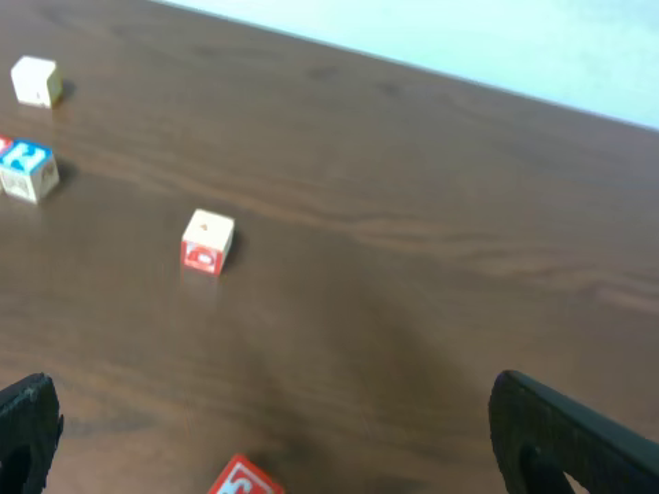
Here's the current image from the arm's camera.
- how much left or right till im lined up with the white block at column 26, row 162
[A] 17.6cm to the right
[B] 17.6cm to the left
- B
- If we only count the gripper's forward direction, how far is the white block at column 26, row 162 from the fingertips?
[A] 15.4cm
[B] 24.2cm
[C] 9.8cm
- B
